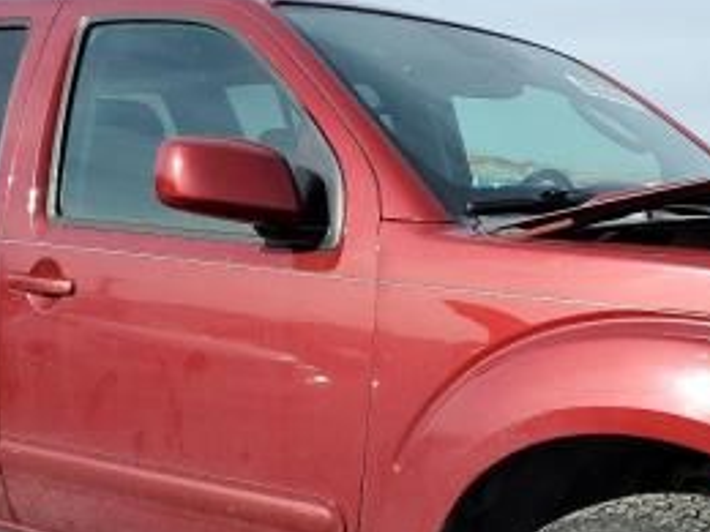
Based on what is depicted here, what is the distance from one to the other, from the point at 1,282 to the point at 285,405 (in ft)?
3.37

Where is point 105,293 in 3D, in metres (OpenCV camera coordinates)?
(-0.60, 0.07, 3.69)

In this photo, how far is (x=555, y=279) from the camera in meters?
2.94

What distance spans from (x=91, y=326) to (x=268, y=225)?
2.09ft

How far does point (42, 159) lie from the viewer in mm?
3978

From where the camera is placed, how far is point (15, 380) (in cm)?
394

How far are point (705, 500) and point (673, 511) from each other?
0.07 metres

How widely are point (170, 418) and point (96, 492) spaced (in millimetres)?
371

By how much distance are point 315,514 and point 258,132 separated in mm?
954

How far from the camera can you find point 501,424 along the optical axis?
292 centimetres

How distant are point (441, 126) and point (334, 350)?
0.67 metres

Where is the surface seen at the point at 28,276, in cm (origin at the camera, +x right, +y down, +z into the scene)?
(-83, 3, 389)

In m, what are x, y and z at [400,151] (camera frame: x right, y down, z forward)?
(0.10, -0.25, 3.38)

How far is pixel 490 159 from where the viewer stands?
3637 millimetres

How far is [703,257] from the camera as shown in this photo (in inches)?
110

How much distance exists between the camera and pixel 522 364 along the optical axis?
2928 millimetres

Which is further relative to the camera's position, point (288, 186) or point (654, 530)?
point (288, 186)

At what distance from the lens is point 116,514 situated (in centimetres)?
374

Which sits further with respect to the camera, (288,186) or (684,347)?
(288,186)

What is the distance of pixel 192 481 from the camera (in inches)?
139

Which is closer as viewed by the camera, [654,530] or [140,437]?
[654,530]
